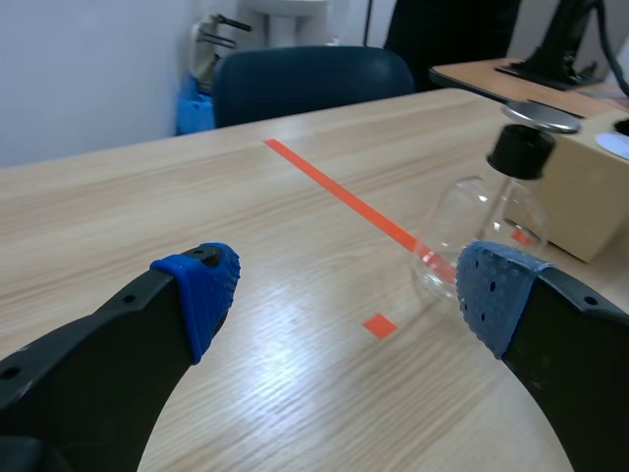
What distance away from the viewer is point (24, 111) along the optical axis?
0.840m

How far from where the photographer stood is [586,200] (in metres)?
0.366

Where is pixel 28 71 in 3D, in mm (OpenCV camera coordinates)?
(-644, -385, 852)

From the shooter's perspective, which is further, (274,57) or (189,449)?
(274,57)

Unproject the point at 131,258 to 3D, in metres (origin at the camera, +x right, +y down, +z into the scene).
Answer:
(-0.159, 0.012, 0.327)

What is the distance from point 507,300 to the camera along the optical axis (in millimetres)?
99

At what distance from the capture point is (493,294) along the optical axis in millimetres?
104

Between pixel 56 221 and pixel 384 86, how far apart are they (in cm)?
60.8

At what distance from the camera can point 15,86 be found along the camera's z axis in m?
0.814

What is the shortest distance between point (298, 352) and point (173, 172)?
0.280m

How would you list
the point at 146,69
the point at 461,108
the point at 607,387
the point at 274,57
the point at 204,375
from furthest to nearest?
the point at 146,69 → the point at 461,108 → the point at 274,57 → the point at 204,375 → the point at 607,387

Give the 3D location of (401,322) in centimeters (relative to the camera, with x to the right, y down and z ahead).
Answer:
(6.5, 6.1, 30.2)

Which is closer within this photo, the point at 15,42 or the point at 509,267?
the point at 509,267

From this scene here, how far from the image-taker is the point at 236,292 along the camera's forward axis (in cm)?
30.9

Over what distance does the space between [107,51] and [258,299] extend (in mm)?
1247

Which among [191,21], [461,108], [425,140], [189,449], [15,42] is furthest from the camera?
[191,21]

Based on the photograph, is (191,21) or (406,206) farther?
(191,21)

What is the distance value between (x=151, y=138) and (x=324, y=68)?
1142 mm

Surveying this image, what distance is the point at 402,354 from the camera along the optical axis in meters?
0.278

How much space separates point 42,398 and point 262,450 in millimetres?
183

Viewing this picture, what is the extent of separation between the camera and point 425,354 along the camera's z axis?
0.280m

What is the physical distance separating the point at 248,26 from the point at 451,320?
2436 mm

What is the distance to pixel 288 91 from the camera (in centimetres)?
63.9
